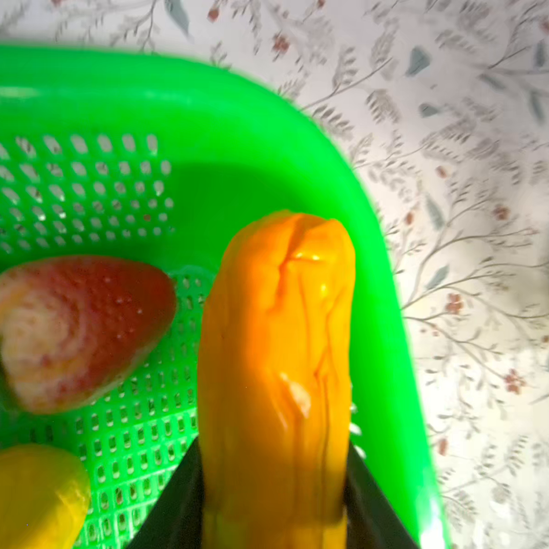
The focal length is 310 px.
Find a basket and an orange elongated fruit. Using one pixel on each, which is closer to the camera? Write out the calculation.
Basket: pixel (2, 156), depth: about 9.5 cm
Orange elongated fruit: pixel (275, 328), depth: about 6.3 cm
Comparison: 6.3 < 9.5
Closer to the camera: orange elongated fruit
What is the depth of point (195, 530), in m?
0.075
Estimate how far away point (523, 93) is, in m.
0.281
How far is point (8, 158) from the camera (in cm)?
9.6
